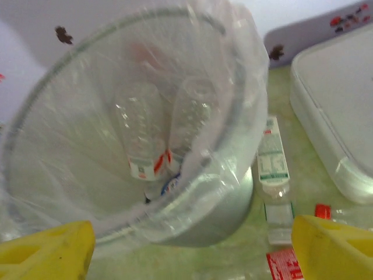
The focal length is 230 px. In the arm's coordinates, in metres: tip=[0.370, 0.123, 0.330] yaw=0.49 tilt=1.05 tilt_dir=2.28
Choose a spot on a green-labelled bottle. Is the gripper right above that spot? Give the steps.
Green-labelled bottle: at (273, 164)
Spot straight below the gripper: (267, 269)
Offset right in the picture ≈ 0.041 m
Offset up in the picture ≈ 0.137 m
Picture right, in the arm's axes = (cos(yaw), sin(yaw)) = (cos(0.49), sin(0.49)) = (0.882, 0.471)
Picture up, in the arm's axes = (-sin(yaw), cos(yaw)) = (-0.471, 0.882)
Move = offset right · picture right + offset up · picture up = 0.041 · (0.882, 0.471) + 0.137 · (-0.471, 0.882) = (-0.028, 0.140) m
Target = tip + move = (0.370, 0.123) + (-0.028, 0.140) = (0.342, 0.263) m
Length of the move = √((-0.028)² + 0.140²) = 0.143 m
Lined up (within 0.02 m)? 0.143 ≥ 0.02, so no
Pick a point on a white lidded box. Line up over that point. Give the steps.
White lidded box: at (338, 105)
Spot straight below the gripper: (267, 269)
Offset right in the picture ≈ 0.147 m
Offset up in the picture ≈ 0.198 m
Picture right, in the arm's axes = (cos(yaw), sin(yaw)) = (cos(0.49), sin(0.49)) = (0.882, 0.471)
Picture up, in the arm's axes = (-sin(yaw), cos(yaw)) = (-0.471, 0.882)
Move = offset right · picture right + offset up · picture up = 0.147 · (0.882, 0.471) + 0.198 · (-0.471, 0.882) = (0.036, 0.244) m
Target = tip + move = (0.370, 0.123) + (0.036, 0.244) = (0.406, 0.367) m
Length of the move = √(0.036² + 0.244²) = 0.247 m
Already lined up (within 0.02 m)? 0.247 ≥ 0.02, so no
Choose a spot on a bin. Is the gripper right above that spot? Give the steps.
Bin: at (71, 116)
Spot straight below the gripper: (267, 269)
Offset right in the picture ≈ -0.200 m
Offset up in the picture ≈ 0.175 m
Picture right, in the arm's axes = (cos(yaw), sin(yaw)) = (cos(0.49), sin(0.49)) = (0.882, 0.471)
Picture up, in the arm's axes = (-sin(yaw), cos(yaw)) = (-0.471, 0.882)
Move = offset right · picture right + offset up · picture up = -0.200 · (0.882, 0.471) + 0.175 · (-0.471, 0.882) = (-0.259, 0.060) m
Target = tip + move = (0.370, 0.123) + (-0.259, 0.060) = (0.111, 0.183) m
Length of the move = √((-0.259)² + 0.060²) = 0.266 m
Lined up (within 0.02 m)? 0.266 ≥ 0.02, so no
